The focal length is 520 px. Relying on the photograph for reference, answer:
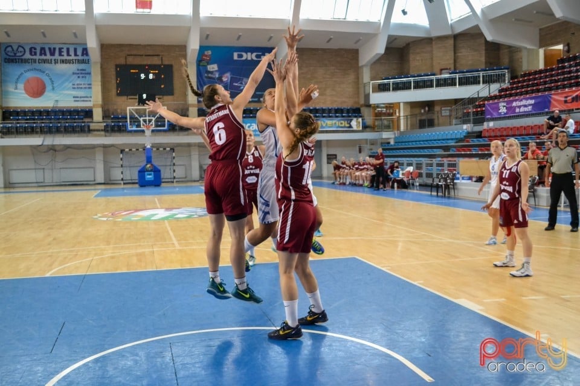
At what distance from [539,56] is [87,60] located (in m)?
25.7

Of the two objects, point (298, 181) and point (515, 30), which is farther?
point (515, 30)

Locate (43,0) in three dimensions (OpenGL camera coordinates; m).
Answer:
(-12.70, 9.96, -27.06)

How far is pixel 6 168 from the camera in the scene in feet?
99.2

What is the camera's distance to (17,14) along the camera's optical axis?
87.0ft

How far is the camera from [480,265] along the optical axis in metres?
6.94

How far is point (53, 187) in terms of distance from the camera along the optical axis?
29.0 m

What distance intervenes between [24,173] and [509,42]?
92.1ft

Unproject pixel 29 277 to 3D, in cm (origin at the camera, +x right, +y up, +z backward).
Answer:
(-324, -105, -653)

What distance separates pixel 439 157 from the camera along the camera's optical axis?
2519 cm

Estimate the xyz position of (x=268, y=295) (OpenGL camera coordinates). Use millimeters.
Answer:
(-225, -1081, -5504)

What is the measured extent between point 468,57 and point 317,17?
9.32m

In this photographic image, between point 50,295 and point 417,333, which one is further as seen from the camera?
point 50,295

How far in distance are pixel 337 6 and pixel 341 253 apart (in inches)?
987

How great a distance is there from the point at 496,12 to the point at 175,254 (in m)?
24.2

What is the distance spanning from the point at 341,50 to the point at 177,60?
1056 cm

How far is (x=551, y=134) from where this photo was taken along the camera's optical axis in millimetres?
15914

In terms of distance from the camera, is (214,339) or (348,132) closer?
(214,339)

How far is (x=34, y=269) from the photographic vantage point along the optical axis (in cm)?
705

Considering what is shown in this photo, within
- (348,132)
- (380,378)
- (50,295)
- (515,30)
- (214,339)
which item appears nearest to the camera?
(380,378)

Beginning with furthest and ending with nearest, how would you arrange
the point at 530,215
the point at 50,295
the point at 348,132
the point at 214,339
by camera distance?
the point at 348,132 > the point at 530,215 > the point at 50,295 > the point at 214,339

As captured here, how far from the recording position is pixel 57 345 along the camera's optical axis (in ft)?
13.3

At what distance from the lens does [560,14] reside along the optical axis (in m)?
22.7
